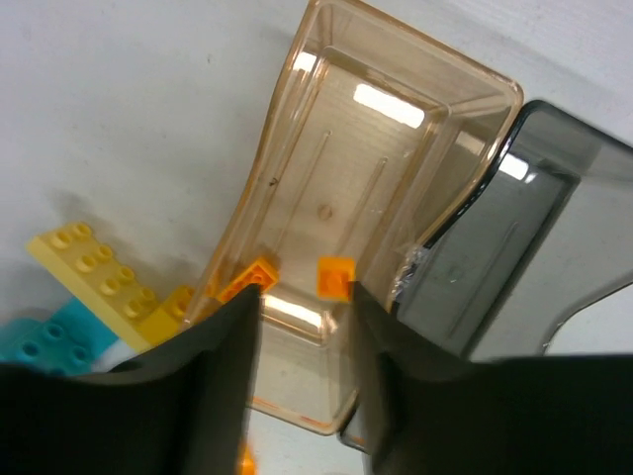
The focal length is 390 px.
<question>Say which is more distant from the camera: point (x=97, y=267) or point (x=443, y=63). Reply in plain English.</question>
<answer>Of point (x=97, y=267) and point (x=443, y=63), the one farther from the camera is point (x=97, y=267).</answer>
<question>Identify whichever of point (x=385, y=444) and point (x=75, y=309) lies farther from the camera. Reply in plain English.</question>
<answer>Checking point (x=385, y=444) against point (x=75, y=309), the farther from the camera turns out to be point (x=75, y=309).</answer>
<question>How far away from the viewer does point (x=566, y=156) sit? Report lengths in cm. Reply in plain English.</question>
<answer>The depth of point (x=566, y=156) is 18.7 centimetres.</answer>
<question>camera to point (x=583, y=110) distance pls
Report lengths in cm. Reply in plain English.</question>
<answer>The camera sees point (x=583, y=110) at a depth of 19.5 centimetres.</answer>
